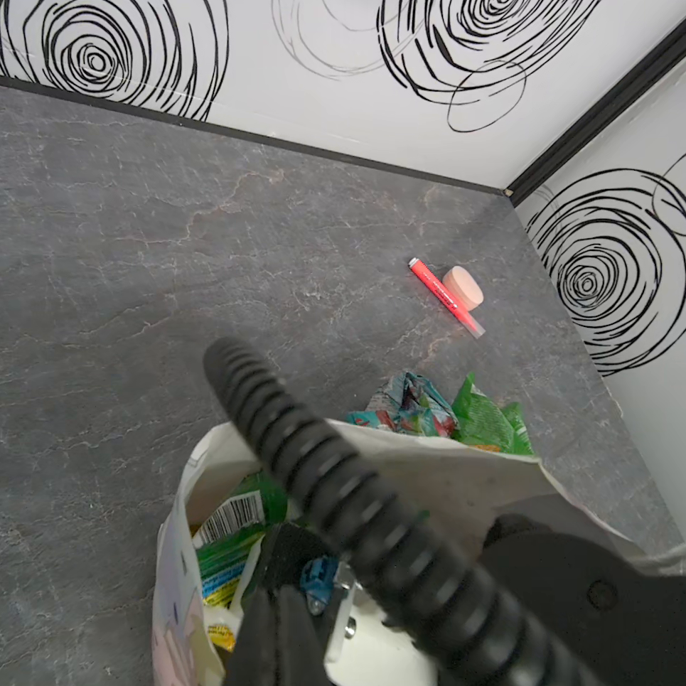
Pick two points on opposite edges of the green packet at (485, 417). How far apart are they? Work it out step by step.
Actual span ≈ 9.0 cm
Edge pixels: (453, 401), (528, 439)
Span in pixels = √((528 − 453)² + (439 − 401)²) = 84 px
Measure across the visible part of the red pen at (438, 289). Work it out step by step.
Actual span ≈ 13.6 cm
Edge pixels: (410, 259), (481, 335)
Span in pixels = √((481 − 410)² + (335 − 259)²) = 104 px
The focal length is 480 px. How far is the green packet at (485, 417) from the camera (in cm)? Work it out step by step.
Depth = focal length × actual span ÷ span in pixels = 480 × 9.0 ÷ 84 = 51.4 cm
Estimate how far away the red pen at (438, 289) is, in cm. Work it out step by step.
Depth = focal length × actual span ÷ span in pixels = 480 × 13.6 ÷ 104 = 62.8 cm
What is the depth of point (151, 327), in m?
0.446
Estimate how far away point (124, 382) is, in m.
0.411
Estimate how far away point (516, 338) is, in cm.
68.9
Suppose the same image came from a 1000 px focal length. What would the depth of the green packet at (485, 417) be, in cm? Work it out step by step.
Depth = focal length × actual span ÷ span in pixels = 1000 × 9.0 ÷ 84 = 107.1 cm
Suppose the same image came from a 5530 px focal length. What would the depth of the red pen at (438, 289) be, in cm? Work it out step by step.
Depth = focal length × actual span ÷ span in pixels = 5530 × 13.6 ÷ 104 = 723.2 cm
